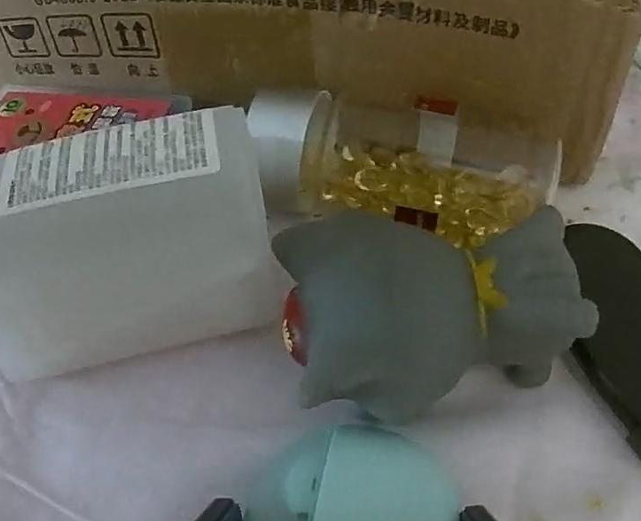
1. Tell me whether the spot at (69, 86) is closer to the camera than the spot at (92, 168). Format: JSON
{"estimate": false}
2. what depth is the spot at (326, 51) at
[centimeters] Format: JSON
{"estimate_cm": 20.4}
3. How far does the camera sit from the spot at (537, 406)? [centimeters] Format: JSON
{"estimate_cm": 17.5}
4. Estimate depth: the spot at (194, 293). [centimeters] Format: JSON
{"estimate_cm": 16.7}
5. Estimate the distance from the camera to the spot at (636, 238). [centimeters] Format: JSON
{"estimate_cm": 21.1}
6. What is the Euclidean distance between the spot at (194, 293) and the spot at (537, 406)? [centimeters] Format: JSON
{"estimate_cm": 9.9}
